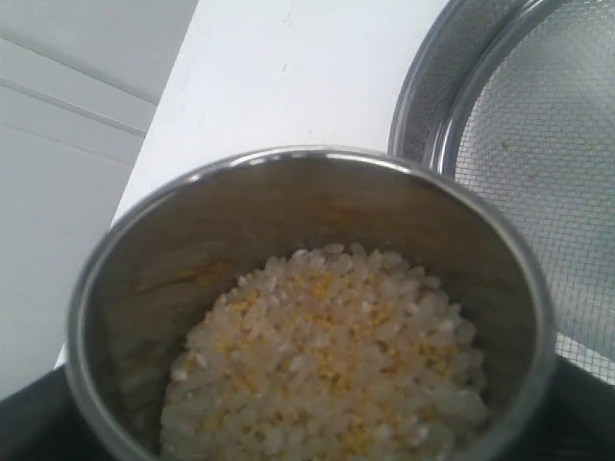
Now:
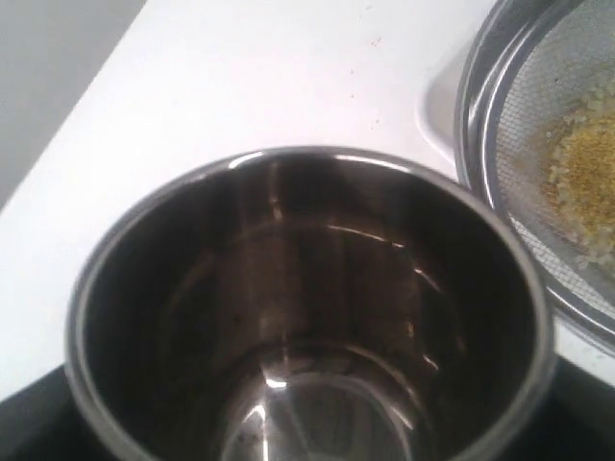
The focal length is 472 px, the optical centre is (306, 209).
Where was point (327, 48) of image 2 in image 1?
hidden
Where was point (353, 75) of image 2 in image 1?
hidden
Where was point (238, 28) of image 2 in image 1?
hidden
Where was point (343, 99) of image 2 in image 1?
hidden
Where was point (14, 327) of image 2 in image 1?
out of view
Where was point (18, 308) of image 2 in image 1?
out of view
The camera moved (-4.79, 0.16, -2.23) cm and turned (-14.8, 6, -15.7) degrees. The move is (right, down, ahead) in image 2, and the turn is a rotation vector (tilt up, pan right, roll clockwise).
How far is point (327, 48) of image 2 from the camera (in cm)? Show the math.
Match in image 1: hidden, so can't triangulate
Depth ≈ 32.4 cm
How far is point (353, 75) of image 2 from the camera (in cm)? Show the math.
Match in image 1: hidden, so can't triangulate
Depth ≈ 31.1 cm
